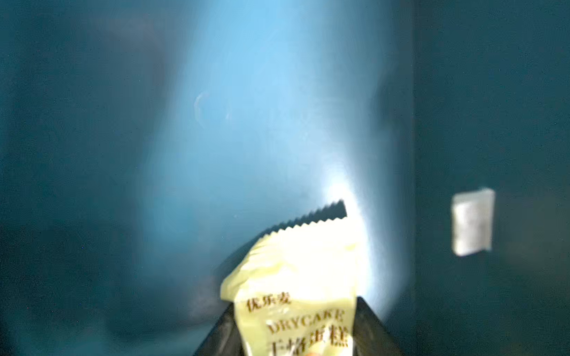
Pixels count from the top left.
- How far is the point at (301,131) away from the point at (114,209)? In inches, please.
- 2.8 inches.
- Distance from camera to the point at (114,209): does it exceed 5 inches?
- No.
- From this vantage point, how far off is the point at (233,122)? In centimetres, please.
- 8.0 centimetres.
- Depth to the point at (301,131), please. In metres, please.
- 0.081 metres.
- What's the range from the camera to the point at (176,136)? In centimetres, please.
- 8.1 centimetres.
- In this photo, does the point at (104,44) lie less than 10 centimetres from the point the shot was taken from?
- Yes.
